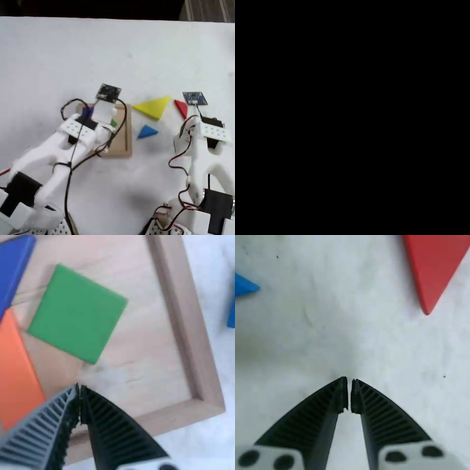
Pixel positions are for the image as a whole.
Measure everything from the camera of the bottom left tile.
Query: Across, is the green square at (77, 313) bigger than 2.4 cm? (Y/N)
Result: Y
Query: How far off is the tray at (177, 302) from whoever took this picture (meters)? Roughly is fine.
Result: 0.12 m
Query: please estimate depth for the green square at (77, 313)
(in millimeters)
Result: 117 mm
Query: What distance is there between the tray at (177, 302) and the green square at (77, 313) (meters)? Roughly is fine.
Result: 0.05 m
